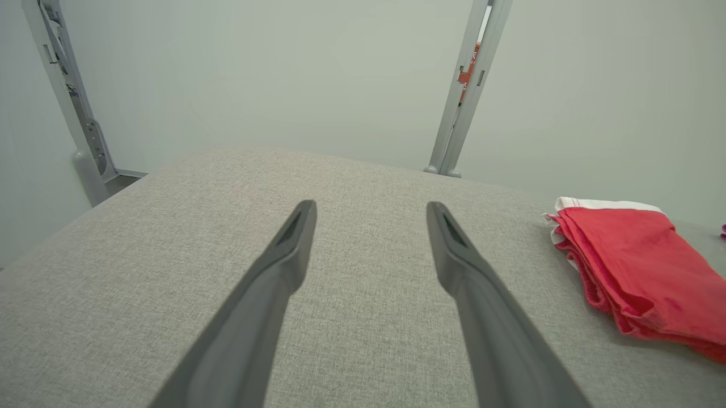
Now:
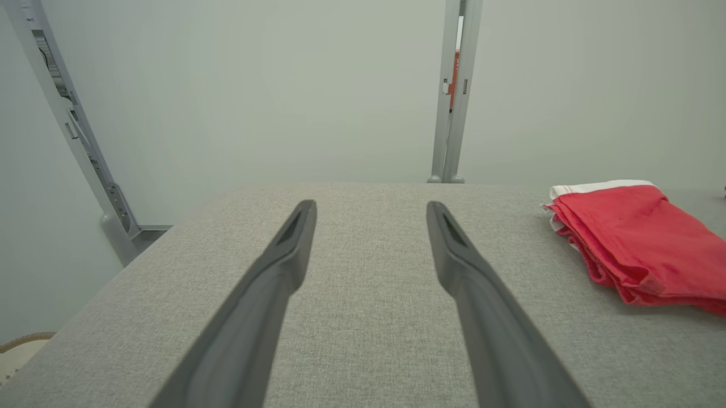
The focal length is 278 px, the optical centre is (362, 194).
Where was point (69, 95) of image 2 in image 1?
[56, 17]
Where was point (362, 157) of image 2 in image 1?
[362, 134]
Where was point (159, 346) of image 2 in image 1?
[107, 307]
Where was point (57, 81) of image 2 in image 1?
[44, 2]
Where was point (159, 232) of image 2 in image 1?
[133, 179]
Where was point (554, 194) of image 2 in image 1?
[561, 205]
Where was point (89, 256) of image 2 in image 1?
[56, 193]
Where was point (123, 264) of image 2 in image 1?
[91, 206]
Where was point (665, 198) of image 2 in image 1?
[673, 228]
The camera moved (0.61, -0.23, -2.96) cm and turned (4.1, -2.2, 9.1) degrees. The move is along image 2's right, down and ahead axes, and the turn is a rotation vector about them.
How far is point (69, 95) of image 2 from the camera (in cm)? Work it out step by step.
In image 1: (56, 17)
Lens distortion: too large to triangulate
Depth by eye ≈ 70.9 cm
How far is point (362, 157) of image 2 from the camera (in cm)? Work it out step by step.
In image 1: (362, 134)
Lens distortion: small
Without the rotation = (362, 134) rotated by (-4.1, 2.2, -9.1) degrees = (365, 154)
Shift in x = 365 - 362 = 3 px, too small to triangulate
Depth by eye ≈ 77.9 cm
